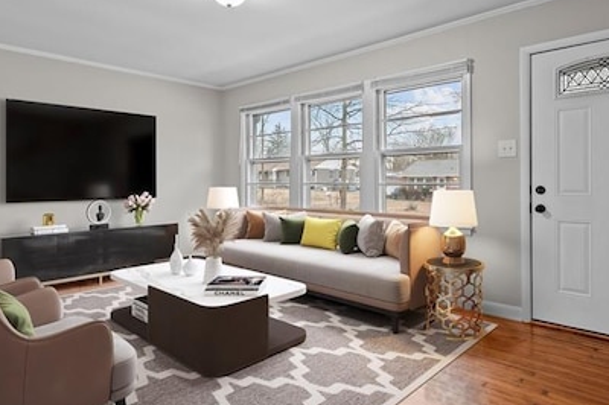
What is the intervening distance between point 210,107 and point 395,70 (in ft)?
9.91

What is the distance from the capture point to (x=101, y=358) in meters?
1.86

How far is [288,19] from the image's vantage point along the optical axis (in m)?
3.67

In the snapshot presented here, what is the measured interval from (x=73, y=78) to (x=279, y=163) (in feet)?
8.44

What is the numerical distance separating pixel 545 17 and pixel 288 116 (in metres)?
3.08

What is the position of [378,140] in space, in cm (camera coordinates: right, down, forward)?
(77, -65, 448)

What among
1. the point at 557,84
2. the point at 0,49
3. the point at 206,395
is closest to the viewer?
the point at 206,395

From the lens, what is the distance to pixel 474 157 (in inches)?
146

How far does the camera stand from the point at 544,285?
3382 mm

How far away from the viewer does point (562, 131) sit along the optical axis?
321 centimetres

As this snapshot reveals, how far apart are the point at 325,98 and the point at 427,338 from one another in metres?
2.86

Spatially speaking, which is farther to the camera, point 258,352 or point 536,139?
point 536,139

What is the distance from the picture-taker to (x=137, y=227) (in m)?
5.11

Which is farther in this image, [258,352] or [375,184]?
[375,184]

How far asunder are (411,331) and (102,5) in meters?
3.47

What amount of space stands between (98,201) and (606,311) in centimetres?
503

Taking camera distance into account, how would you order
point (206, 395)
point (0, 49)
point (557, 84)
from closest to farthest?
point (206, 395)
point (557, 84)
point (0, 49)

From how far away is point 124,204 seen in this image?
536 cm

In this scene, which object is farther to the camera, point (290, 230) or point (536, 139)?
point (290, 230)

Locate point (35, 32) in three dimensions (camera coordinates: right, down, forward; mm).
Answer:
(-2490, -1581, 4011)

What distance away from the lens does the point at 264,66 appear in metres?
5.22

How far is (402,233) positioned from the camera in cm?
345

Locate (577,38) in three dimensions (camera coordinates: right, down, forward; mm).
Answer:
(1987, -1194, 3089)
